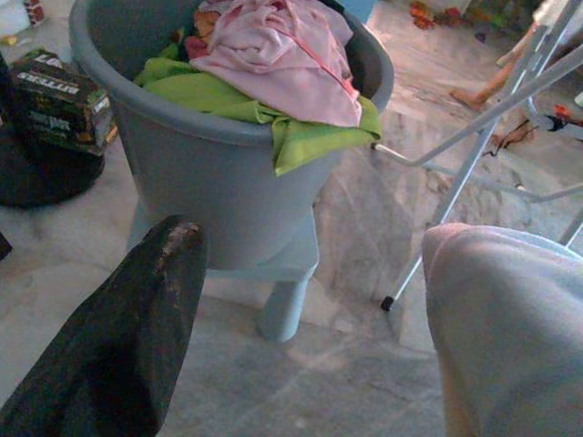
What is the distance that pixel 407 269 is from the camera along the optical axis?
899 millimetres

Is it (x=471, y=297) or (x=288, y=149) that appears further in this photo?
(x=288, y=149)

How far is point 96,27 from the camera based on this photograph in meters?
0.35

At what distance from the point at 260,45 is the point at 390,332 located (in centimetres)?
74.4

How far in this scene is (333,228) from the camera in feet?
3.30

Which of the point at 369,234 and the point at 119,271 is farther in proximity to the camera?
the point at 369,234

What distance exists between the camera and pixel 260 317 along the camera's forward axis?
79.5cm

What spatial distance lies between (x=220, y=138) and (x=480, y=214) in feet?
3.67

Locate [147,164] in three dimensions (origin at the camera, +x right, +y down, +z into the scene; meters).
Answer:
(-0.140, -0.051, 0.354)

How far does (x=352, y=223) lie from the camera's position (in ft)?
3.38

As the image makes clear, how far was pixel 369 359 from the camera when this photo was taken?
81.8cm

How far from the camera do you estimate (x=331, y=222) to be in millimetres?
1017

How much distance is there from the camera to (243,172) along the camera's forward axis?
317 millimetres

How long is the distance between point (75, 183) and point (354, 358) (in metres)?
0.76

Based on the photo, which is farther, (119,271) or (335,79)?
(335,79)

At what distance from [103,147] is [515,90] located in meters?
0.95

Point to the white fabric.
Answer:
(511,319)

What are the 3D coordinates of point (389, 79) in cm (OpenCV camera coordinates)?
(10.1, -14.5, 38.8)
